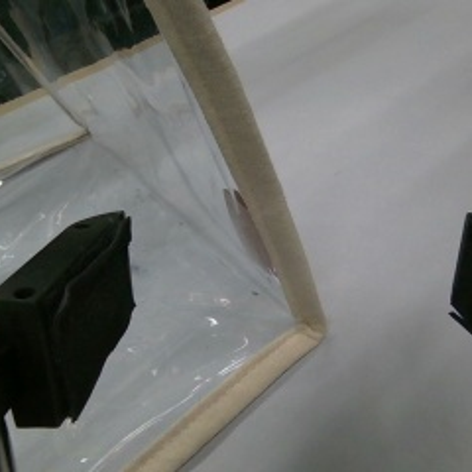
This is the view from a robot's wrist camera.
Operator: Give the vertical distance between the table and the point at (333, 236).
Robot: 0.0cm
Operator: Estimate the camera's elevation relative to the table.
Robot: 13.8cm
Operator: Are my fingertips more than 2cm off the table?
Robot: Yes
